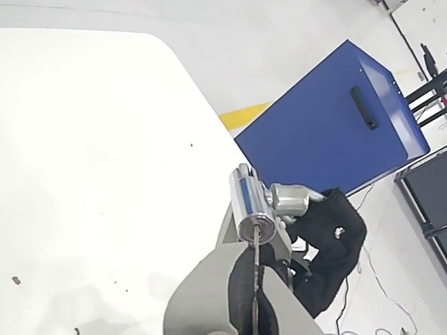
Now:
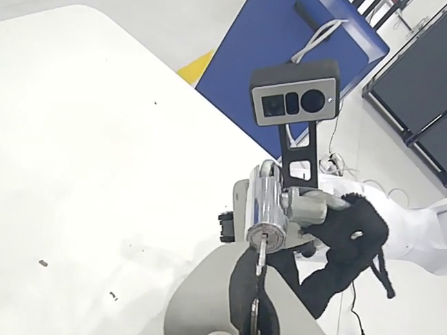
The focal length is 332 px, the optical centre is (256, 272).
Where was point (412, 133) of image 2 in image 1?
[432, 227]
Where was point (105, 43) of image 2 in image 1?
[161, 76]
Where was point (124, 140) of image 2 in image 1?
[147, 174]
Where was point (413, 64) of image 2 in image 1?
out of view
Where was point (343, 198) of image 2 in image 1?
moved
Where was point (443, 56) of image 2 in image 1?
out of view
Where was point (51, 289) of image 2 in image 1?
[14, 309]
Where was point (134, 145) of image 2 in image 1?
[156, 180]
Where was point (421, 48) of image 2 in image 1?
out of view
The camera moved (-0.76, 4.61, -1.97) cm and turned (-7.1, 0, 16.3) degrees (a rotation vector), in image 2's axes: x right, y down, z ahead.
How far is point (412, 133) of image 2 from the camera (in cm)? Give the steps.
Same point in image 1: (432, 227)
Lens distortion: small
Without the rotation = (432, 227) rotated by (7.1, 0, -16.3) degrees = (412, 135)
Disparity in y = 135 − 133 = 2 px, too small to triangulate
Depth ≈ 359.8 cm
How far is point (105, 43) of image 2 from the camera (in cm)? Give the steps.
Same point in image 1: (161, 76)
Lens distortion: too large to triangulate
Depth ≈ 59.5 cm
